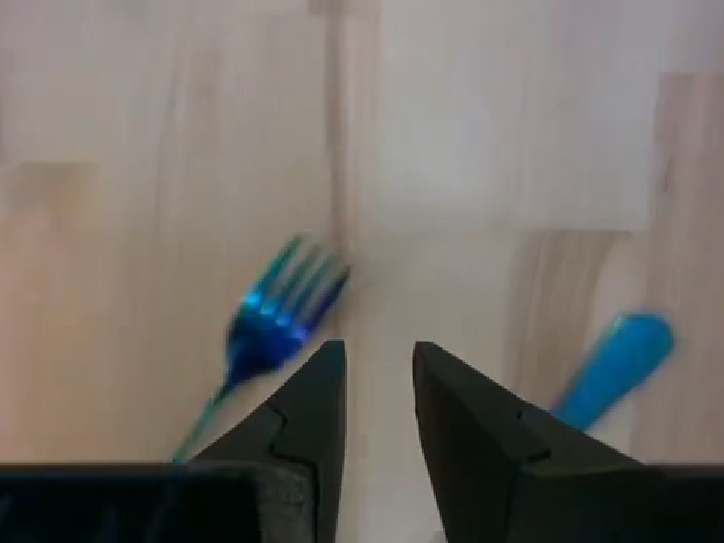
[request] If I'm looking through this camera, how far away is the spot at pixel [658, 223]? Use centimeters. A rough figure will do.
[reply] 16 cm.
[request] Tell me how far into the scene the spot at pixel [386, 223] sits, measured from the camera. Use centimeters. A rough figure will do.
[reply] 16 cm.
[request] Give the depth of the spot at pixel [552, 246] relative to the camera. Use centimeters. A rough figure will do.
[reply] 16 cm.
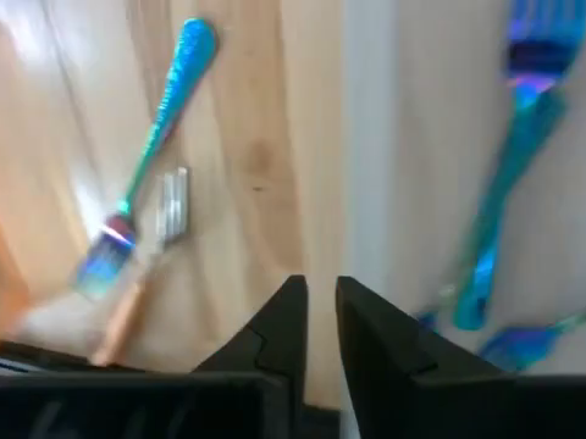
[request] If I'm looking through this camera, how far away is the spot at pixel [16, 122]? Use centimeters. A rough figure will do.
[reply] 27 cm.
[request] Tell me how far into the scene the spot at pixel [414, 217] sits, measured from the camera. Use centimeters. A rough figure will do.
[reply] 20 cm.
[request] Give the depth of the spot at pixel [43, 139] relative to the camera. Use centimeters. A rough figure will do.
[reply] 26 cm.
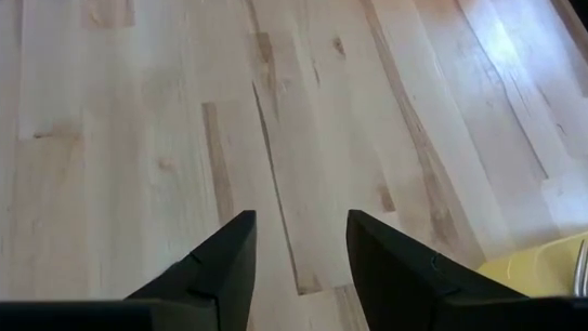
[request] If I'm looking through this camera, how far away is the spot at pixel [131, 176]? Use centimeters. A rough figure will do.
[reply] 25 cm.
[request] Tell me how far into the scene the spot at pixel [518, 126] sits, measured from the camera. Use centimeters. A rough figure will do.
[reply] 32 cm.
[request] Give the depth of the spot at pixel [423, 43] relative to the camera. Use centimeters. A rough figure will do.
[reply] 34 cm.
